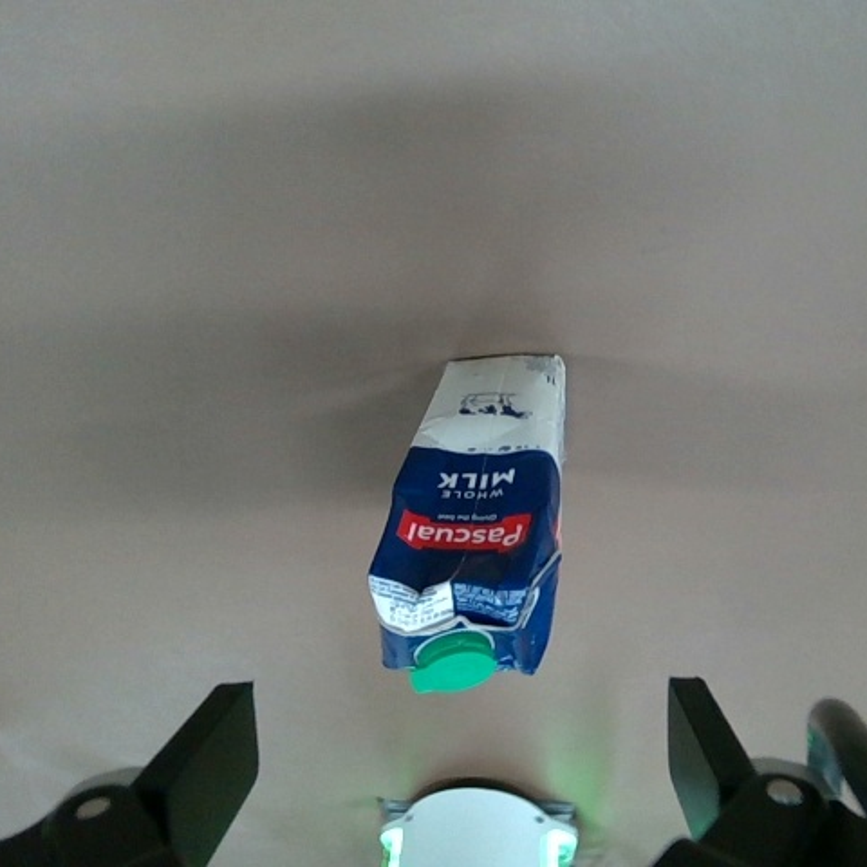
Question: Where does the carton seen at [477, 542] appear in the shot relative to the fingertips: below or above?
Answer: above

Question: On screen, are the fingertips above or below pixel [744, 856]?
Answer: above

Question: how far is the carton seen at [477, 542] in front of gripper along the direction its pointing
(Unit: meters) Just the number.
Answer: 0.124

